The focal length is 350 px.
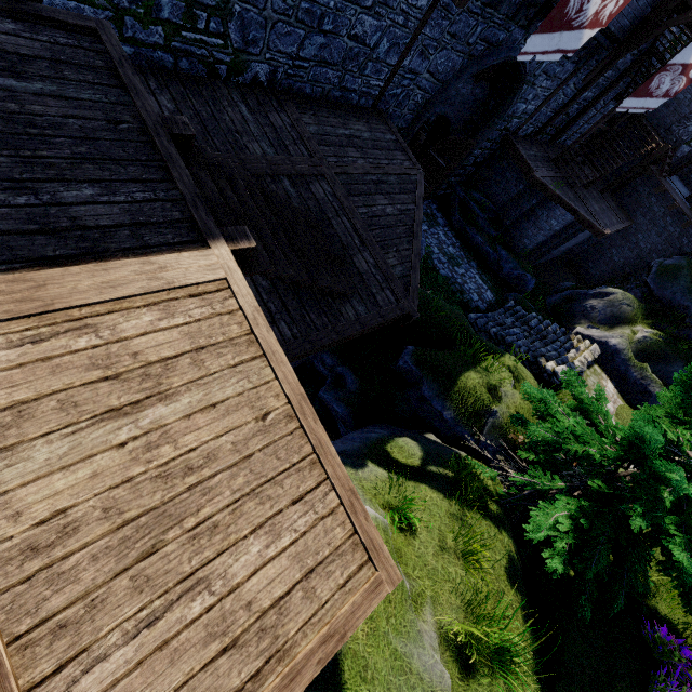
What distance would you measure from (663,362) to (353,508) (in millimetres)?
21049

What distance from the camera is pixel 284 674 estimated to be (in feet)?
6.89

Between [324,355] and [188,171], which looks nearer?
[188,171]

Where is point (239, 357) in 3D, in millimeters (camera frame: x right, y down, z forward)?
(-870, 93, 2826)

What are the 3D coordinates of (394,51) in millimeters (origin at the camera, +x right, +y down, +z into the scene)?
(1237, -7578, 8898)

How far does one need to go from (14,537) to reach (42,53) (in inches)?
155

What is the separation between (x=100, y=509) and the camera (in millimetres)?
2014

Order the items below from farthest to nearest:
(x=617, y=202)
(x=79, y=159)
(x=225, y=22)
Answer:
(x=617, y=202) > (x=225, y=22) > (x=79, y=159)

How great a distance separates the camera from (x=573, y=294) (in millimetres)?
18797

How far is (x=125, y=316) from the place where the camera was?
252 centimetres

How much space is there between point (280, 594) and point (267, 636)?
222mm

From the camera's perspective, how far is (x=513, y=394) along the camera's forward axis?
8.38 metres

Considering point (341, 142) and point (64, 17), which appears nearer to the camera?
point (64, 17)

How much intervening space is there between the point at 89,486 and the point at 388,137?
1091 cm

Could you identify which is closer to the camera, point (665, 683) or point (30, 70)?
point (30, 70)

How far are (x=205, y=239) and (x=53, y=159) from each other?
1231 millimetres

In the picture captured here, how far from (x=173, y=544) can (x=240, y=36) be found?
8730 millimetres

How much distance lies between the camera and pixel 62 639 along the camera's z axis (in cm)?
174

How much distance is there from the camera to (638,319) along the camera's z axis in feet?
57.7

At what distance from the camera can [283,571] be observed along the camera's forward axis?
235cm

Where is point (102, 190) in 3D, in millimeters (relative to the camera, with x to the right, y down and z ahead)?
(-1992, -1267, 2826)

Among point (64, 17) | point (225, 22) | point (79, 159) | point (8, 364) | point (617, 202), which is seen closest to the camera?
point (8, 364)

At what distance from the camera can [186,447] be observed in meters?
2.37
